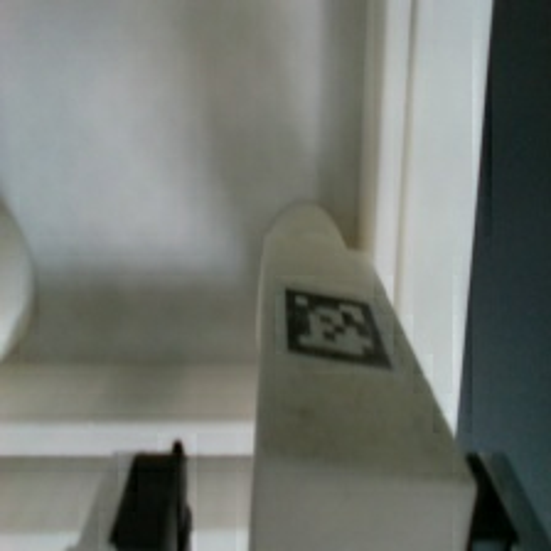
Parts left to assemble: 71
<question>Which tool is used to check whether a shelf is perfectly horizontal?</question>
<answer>A spirit level</answer>
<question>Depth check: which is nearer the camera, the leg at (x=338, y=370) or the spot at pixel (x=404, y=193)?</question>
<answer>the leg at (x=338, y=370)</answer>
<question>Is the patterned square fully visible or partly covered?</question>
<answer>The patterned square is fully visible, with nothing covering it.</answer>
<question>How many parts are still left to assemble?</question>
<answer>There are 71 parts left to assemble.</answer>
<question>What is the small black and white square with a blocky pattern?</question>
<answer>It is a printed marker tag, the kind a camera can read.</answer>
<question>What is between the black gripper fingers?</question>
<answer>A long pale block-like piece</answer>
